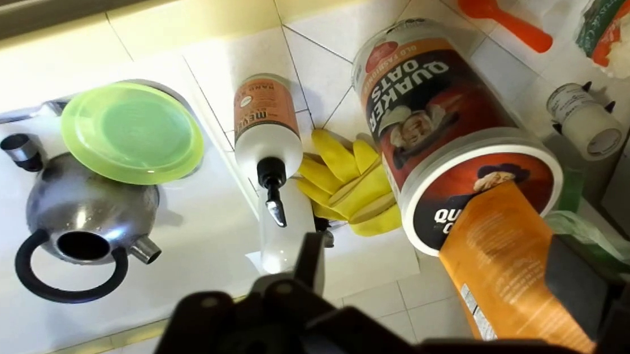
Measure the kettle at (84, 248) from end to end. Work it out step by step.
Real size ≈ 20.0 cm
Opposite edges: (65, 302), (111, 179)
Size in pixels = √((111 − 65)² + (302 − 179)²) = 131 px
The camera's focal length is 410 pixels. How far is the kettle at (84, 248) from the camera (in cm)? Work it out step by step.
Distance from the camera = focal length × real size ÷ size in pixels = 410 × 20.0 ÷ 131 = 62.6 cm
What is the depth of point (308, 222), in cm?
54.5
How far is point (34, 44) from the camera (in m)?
0.391
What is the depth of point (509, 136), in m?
0.302
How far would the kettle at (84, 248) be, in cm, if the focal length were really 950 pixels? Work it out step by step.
Distance from the camera = focal length × real size ÷ size in pixels = 950 × 20.0 ÷ 131 = 145.0 cm
